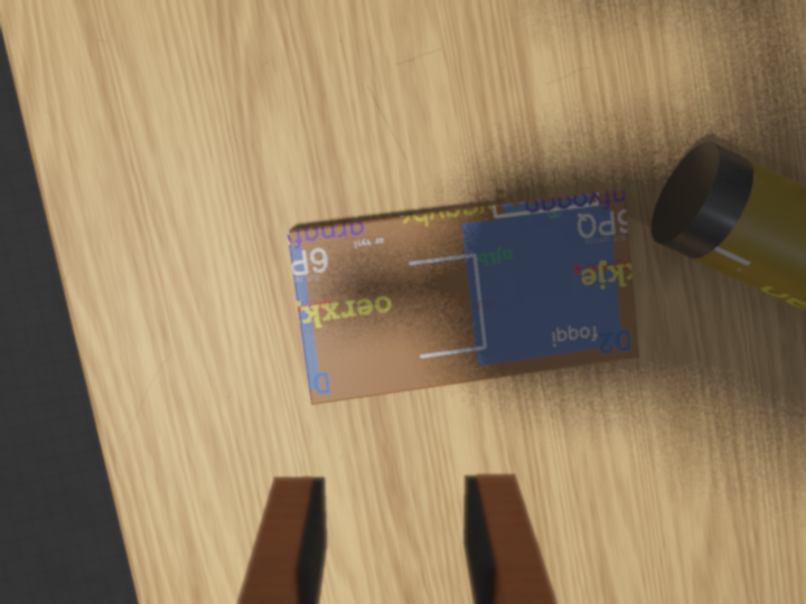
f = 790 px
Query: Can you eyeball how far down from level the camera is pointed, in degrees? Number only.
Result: 81
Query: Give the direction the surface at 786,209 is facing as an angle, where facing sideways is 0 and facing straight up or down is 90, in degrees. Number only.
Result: 74
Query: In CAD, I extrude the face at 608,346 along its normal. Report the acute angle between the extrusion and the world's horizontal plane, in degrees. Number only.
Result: 90
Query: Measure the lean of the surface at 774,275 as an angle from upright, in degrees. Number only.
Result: 39
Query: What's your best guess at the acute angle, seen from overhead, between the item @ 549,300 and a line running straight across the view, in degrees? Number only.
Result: 7
